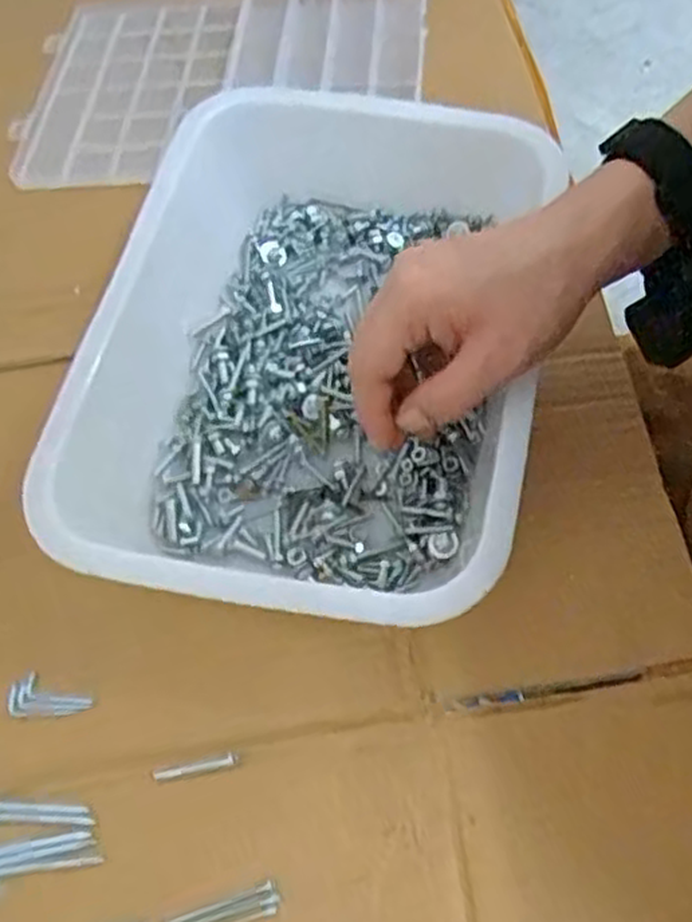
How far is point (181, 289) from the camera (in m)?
0.389
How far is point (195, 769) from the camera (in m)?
0.367
